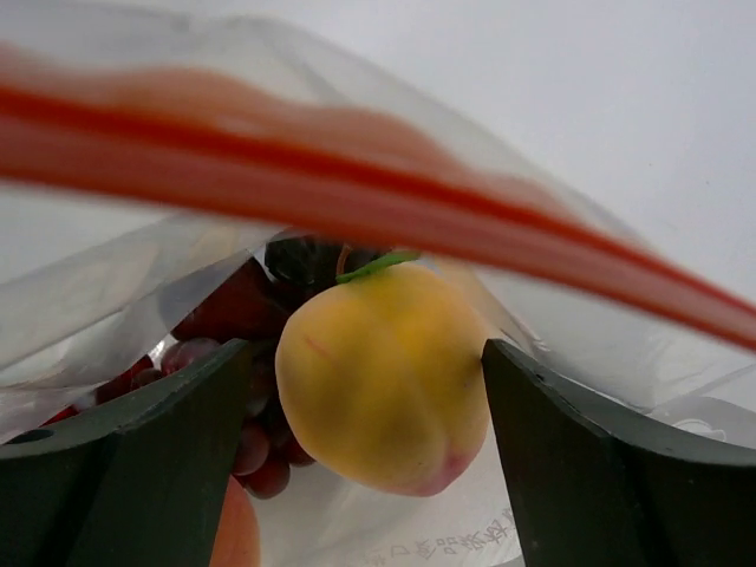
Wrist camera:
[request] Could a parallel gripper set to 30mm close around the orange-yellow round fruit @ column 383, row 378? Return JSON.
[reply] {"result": false}
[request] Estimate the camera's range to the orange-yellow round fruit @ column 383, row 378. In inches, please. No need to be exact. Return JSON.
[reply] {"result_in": 5}
